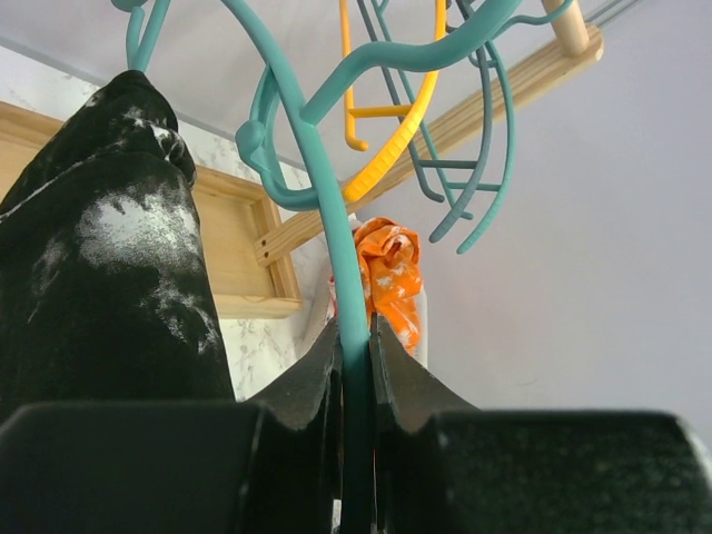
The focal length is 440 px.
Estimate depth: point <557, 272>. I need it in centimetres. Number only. 86.7
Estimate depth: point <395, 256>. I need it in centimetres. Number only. 77.1
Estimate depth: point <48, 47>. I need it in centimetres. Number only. 61.5
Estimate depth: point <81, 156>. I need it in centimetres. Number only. 18.9
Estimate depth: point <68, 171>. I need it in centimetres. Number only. 18.3
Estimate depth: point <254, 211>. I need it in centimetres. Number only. 79.4
